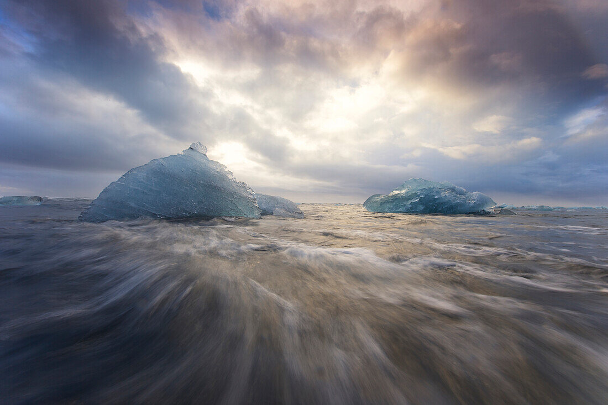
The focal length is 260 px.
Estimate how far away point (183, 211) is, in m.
3.781
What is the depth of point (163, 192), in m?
3.597
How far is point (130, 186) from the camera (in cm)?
343.3
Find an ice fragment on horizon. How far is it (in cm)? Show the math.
Location: (175, 191)
Endpoints: (80, 214), (247, 185)
Size in the image = √((247 - 80)² + (214 - 185)²) = 169 px
True size ≈ 245.0 cm
Distance from the camera = focal length · true size / size in the image = 260 · 245.0 / 169 = 376.9 cm
